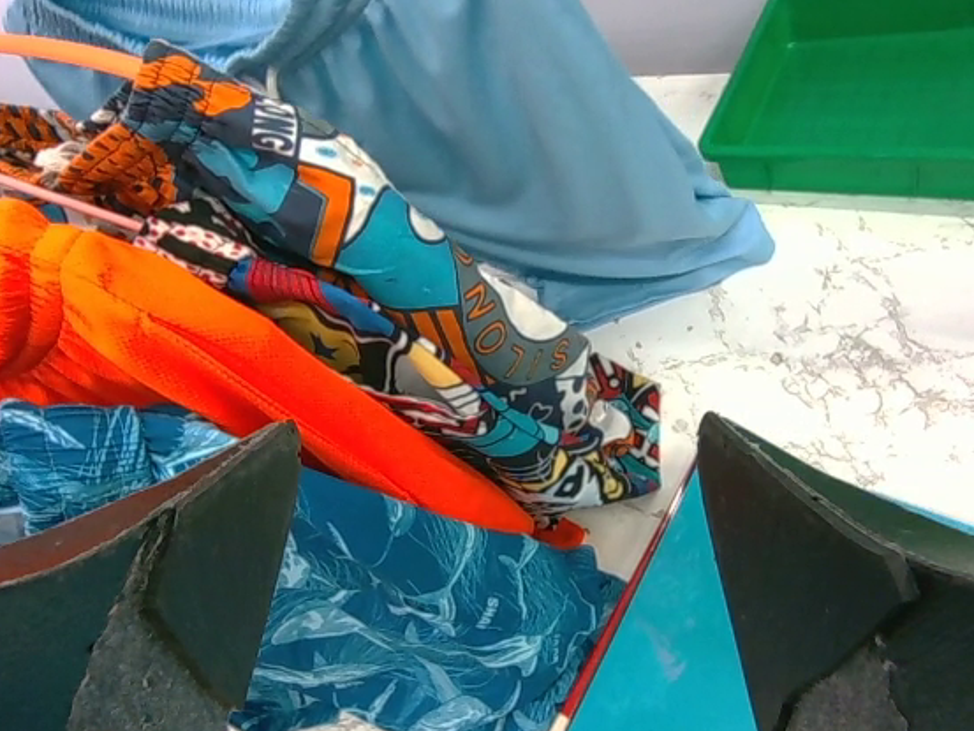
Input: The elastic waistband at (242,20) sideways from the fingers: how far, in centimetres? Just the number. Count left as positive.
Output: +15.8
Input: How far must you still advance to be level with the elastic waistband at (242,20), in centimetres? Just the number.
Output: 34.0
